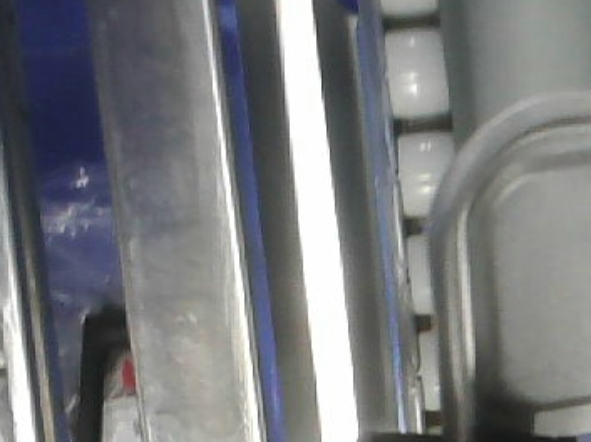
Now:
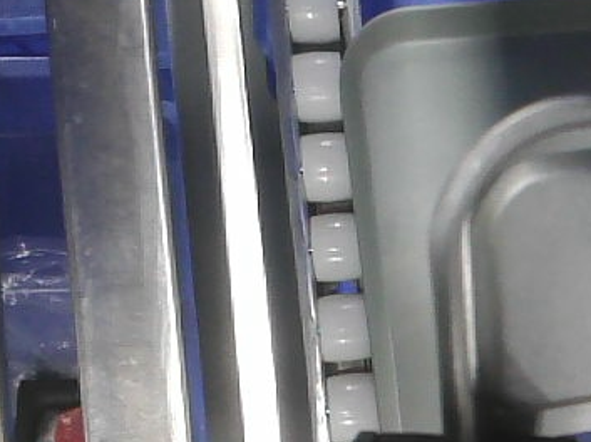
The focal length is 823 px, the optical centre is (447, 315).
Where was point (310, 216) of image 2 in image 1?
[397, 136]
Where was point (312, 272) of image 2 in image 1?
[399, 205]
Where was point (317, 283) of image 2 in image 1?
[405, 219]
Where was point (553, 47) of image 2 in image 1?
out of view
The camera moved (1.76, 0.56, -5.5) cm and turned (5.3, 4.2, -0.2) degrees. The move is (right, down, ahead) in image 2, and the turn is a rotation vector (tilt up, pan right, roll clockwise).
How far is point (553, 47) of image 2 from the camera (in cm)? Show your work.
In image 1: out of view, so can't triangulate
Estimated depth ≈ 36.4 cm
